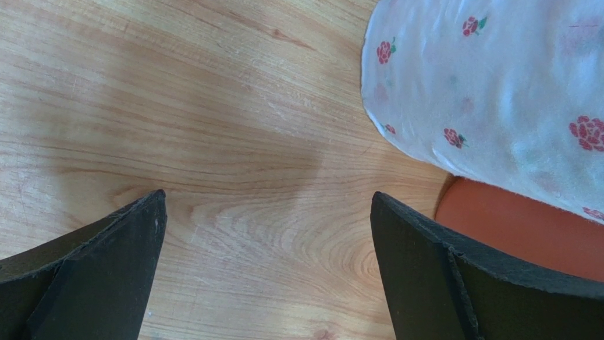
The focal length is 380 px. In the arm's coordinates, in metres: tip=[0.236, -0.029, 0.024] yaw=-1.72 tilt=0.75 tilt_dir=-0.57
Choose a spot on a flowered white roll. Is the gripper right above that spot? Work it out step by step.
Flowered white roll: pixel (521, 63)
Where the gripper would land: (252, 189)
Error right in the picture ≈ 0.051 m
Error up in the picture ≈ 0.053 m
Picture right, in the arm's axes = (cos(yaw), sin(yaw)) = (cos(-1.72), sin(-1.72)) = (-0.149, -0.989)
Picture up, in the arm's axes = (-sin(yaw), cos(yaw)) = (0.989, -0.149)
Move = error right × picture right + error up × picture up = 0.051 × (-0.149, -0.989) + 0.053 × (0.989, -0.149) = (0.045, -0.058) m
New position = tip + move = (0.236, -0.029) + (0.045, -0.058) = (0.281, -0.087) m
Length of the move = √(0.045² + (-0.058)²) = 0.073 m
Lined up (within 0.02 m)? 0.073 ≥ 0.02, so no
